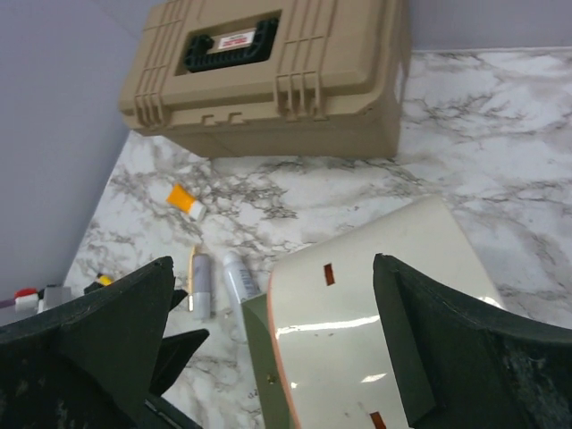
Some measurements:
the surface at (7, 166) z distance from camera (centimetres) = 75
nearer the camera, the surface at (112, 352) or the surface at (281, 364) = surface at (112, 352)
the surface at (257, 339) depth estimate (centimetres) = 49
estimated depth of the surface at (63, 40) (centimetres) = 78
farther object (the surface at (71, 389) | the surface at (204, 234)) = surface at (204, 234)
